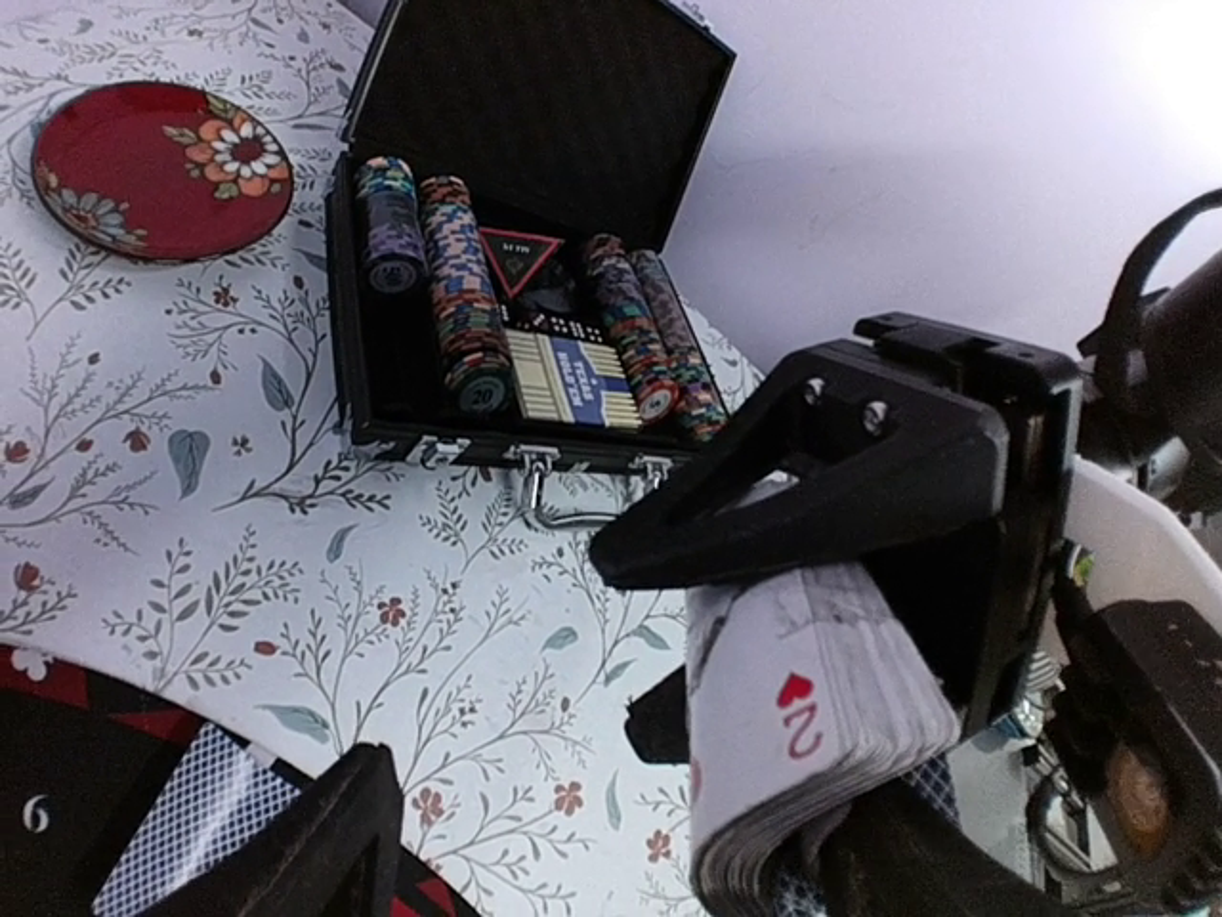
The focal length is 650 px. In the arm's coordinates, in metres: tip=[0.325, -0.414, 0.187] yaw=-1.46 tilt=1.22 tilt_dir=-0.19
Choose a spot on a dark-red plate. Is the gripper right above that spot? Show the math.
Dark-red plate: at (155, 170)
Where the gripper would land: (608, 779)
Error right in the image: about -0.187 m
Error up in the image: about 0.279 m
Image right, in the arm's axes = (cos(yaw), sin(yaw)) = (cos(-1.46), sin(-1.46)) = (0.111, -0.994)
Image up, in the arm's axes = (-sin(yaw), cos(yaw)) = (0.994, 0.111)
Move = error right * image right + error up * image up = -0.187 * (0.111, -0.994) + 0.279 * (0.994, 0.111) = (0.257, 0.217) m
New position = tip + move = (0.325, -0.414) + (0.257, 0.217) = (0.582, -0.197) m
Distance to move = sqrt(0.257^2 + 0.217^2) = 0.336 m
Lined up (within 0.02 m)? 0.336 >= 0.02, so no
